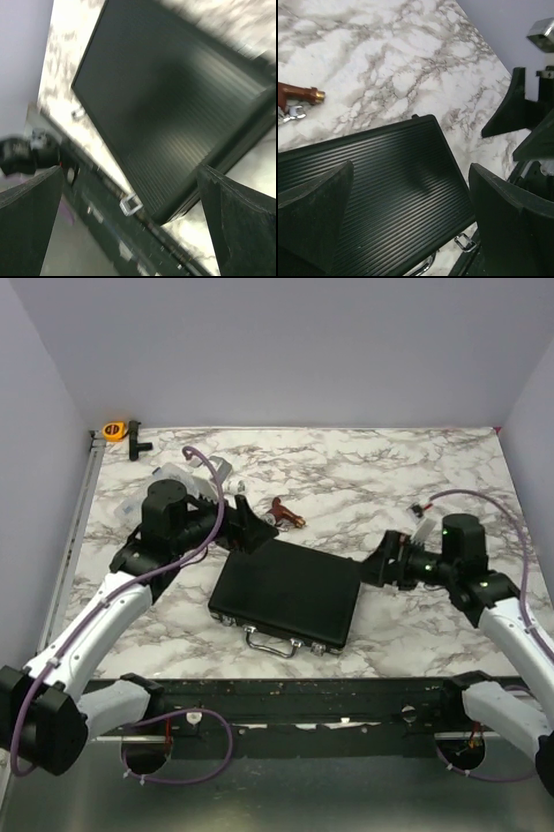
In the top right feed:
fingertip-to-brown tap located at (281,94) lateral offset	Left by 19.5 cm.
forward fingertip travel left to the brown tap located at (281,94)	17.7 cm.
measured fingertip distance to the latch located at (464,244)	34.5 cm.
